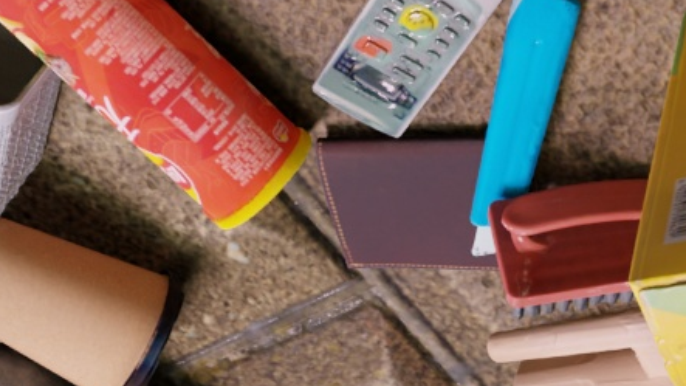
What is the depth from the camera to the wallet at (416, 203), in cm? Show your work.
Opposite edges: (315, 160), (481, 160)
True span parallel to the image plane ~ 9.4 cm
Apparent span = 481 - 315 = 166 px
Focal length ~ 1420 px
Depth = focal length * true span / apparent span = 1420 * 9.4 / 166 = 80.4 cm
